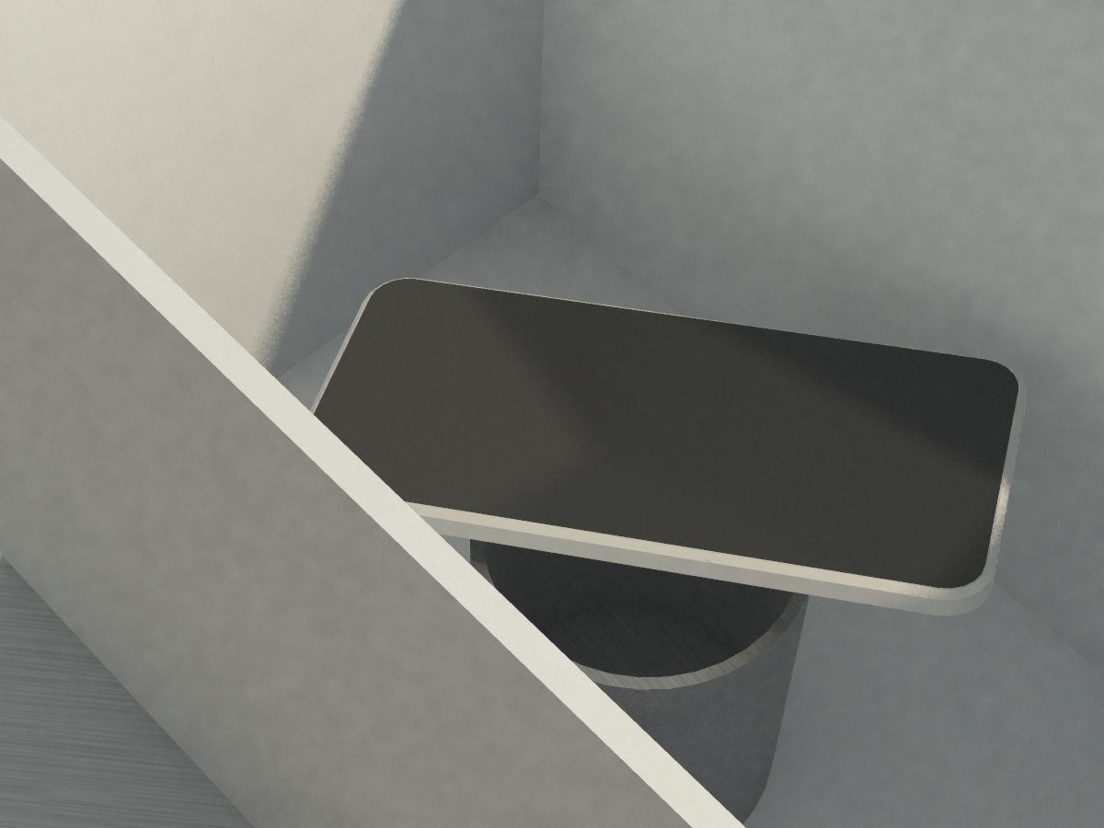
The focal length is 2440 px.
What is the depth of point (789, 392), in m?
0.563
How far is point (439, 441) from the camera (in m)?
0.556
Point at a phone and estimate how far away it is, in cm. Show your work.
Pixel: (684, 442)
Edge pixels: (324, 382), (1008, 494)
Span in the image = sqrt((1008 - 324)^2 + (494 - 382)^2) = 693 px
True span: about 16.0 cm
Distance from the camera = focal length * true span / span in the image = 2440 * 16.0 / 693 = 56.3 cm
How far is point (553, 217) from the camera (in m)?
0.734
